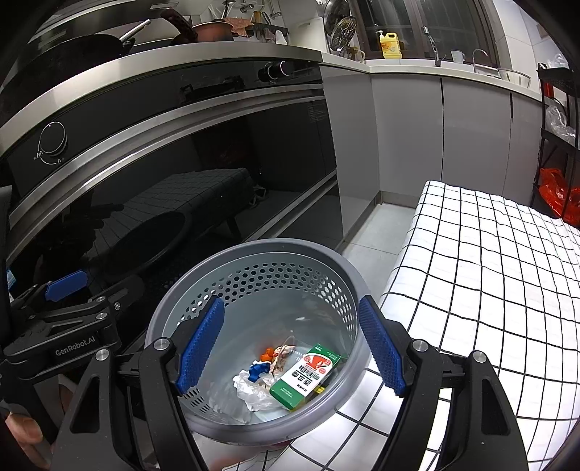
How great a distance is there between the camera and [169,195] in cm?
31.0

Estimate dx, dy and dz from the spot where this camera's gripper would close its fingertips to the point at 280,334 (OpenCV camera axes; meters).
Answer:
(-0.023, 0.130, 0.277)

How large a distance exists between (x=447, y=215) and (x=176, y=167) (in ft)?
1.52

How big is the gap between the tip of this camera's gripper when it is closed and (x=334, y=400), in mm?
84

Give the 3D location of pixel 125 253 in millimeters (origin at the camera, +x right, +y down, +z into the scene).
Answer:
(-253, 8, 271)

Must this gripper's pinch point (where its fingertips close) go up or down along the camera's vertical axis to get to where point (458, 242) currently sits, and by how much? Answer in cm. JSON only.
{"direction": "up", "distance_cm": 4.4}

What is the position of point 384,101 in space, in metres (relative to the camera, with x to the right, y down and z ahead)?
(0.449, -0.701, 0.839)

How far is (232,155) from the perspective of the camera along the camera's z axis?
38.3 centimetres

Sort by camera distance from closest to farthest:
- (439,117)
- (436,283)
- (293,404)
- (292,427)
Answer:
(292,427)
(436,283)
(293,404)
(439,117)

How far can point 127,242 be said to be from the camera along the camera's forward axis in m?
0.27

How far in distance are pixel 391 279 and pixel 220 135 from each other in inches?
14.11

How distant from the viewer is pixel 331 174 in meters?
0.69

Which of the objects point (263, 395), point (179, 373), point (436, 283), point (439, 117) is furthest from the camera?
point (439, 117)

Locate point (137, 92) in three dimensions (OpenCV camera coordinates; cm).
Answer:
(-22.2, -22.4, 20.4)

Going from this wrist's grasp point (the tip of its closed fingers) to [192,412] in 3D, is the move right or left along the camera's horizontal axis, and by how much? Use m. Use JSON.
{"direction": "left", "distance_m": 0.090}

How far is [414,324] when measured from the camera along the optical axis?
0.624 feet

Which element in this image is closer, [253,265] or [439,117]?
[253,265]

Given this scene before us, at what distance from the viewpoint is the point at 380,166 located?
107.5 centimetres

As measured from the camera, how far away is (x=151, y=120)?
23.7 cm

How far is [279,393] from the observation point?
28.1cm

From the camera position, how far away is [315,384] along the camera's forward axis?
0.29 metres

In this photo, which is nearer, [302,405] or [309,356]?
[302,405]

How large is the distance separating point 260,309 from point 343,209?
57.0 cm

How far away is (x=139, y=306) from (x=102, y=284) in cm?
7.8

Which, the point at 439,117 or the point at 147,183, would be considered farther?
the point at 439,117

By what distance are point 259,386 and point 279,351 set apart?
87 mm

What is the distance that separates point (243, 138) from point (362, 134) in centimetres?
64.4
